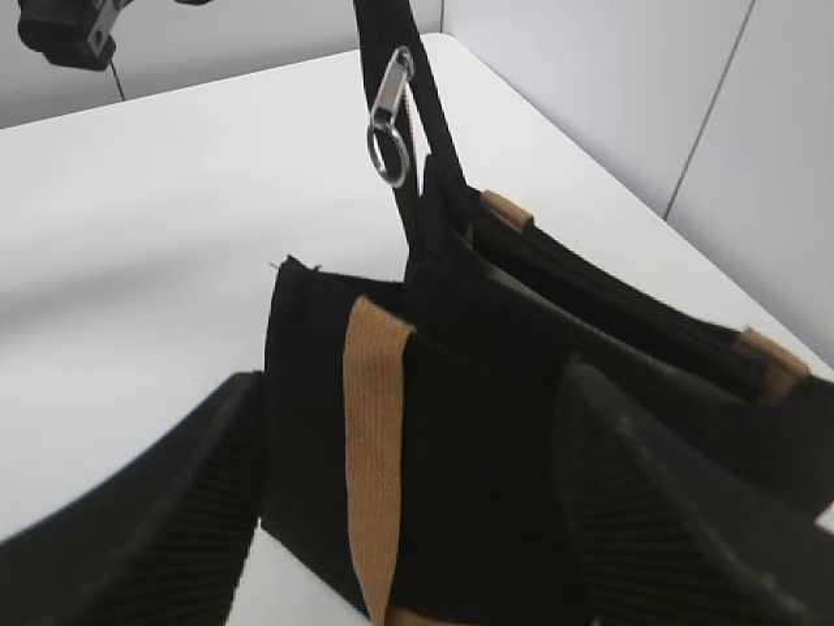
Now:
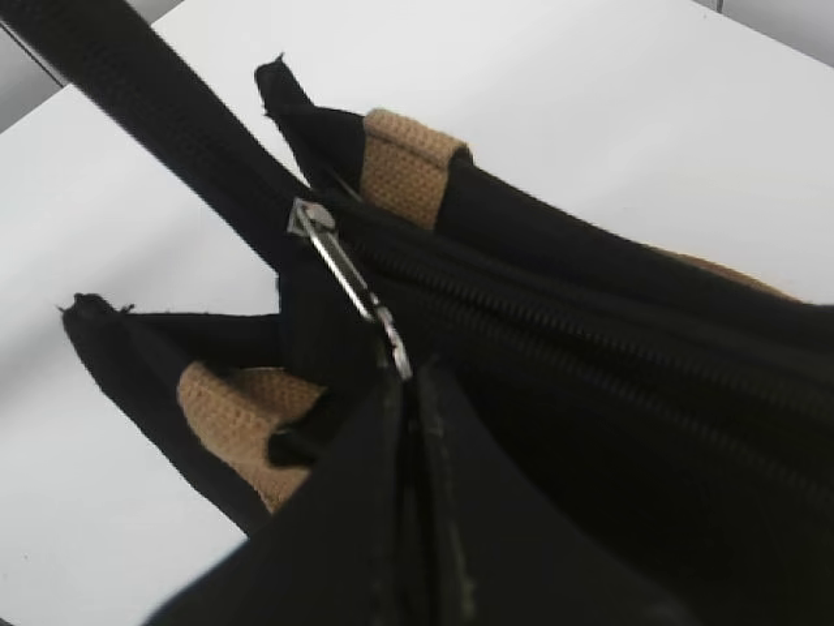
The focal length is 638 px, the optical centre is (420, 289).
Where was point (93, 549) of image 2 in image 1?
[70, 478]
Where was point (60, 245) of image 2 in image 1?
[104, 226]
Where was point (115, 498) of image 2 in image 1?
[104, 440]
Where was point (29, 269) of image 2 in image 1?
[68, 236]
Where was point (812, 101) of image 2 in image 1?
[720, 304]
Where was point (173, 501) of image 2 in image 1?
hidden
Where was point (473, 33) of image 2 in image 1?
[494, 184]
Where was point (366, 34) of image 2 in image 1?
hidden
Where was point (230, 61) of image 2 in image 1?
[296, 139]
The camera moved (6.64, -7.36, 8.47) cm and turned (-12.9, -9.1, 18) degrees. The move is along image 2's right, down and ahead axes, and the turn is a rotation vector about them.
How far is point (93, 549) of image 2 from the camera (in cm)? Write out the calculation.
Same point in image 1: (70, 478)
Lens distortion: small
Without the rotation = (70, 478) rotated by (12.9, 9.1, -18) degrees = (250, 396)
Shift in x = 250 - 93 = 157 px
Pixels from centre = 250 - 420 = -170 px
Depth = (focal length * move right - pixels from centre * move ahead) / shift = (638 * 6.64 - (-170) * 8.47) / 157 = (4236.32 - (-1439.9)) / 157 = 5676.22 / 157 = 36.2 cm
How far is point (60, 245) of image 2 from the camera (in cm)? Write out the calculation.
Same point in image 1: (104, 226)
Lens distortion: small
Without the rotation = (104, 226) rotated by (12.9, 9.1, -18) degrees = (188, 171)
Shift in x = 188 - 60 = 128 px
Pixels from centre = 188 - 420 = -232 px
Depth = (focal length * move right - pixels from centre * move ahead) / shift = (638 * 6.64 - (-232) * 8.47) / 128 = (4236.32 - (-1965.04)) / 128 = 6201.36 / 128 = 48.4 cm
